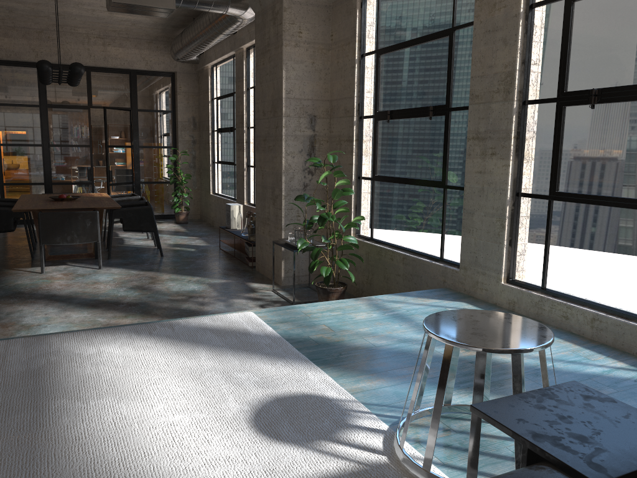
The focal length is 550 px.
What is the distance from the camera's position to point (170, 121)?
38.9ft

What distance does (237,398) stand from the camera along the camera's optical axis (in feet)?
8.01

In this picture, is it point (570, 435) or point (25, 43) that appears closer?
point (570, 435)

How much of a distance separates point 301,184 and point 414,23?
2.16 metres

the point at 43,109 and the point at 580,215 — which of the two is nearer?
the point at 580,215

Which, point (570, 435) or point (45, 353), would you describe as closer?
point (570, 435)

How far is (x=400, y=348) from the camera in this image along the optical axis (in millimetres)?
3099

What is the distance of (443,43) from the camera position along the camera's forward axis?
14.8ft

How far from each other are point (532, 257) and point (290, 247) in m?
2.54

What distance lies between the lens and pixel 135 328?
3.34m

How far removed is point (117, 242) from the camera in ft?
29.7

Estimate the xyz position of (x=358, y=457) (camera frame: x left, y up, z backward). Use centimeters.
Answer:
(-14, -79, -199)

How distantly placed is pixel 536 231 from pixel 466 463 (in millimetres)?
2182

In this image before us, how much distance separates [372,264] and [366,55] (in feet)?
6.96

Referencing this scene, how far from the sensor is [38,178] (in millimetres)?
10945

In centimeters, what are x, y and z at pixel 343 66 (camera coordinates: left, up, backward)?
(-26, 184, -591)

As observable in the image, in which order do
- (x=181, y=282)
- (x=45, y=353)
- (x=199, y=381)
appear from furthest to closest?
(x=181, y=282), (x=45, y=353), (x=199, y=381)

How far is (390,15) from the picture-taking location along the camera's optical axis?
17.0 ft

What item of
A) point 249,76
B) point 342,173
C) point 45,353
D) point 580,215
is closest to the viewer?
point 45,353

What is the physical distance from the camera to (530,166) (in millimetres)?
3754

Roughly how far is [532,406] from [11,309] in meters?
5.12

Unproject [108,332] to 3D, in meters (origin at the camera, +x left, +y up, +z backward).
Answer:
(1.25, -0.55, -3.28)

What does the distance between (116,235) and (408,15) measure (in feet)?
22.3
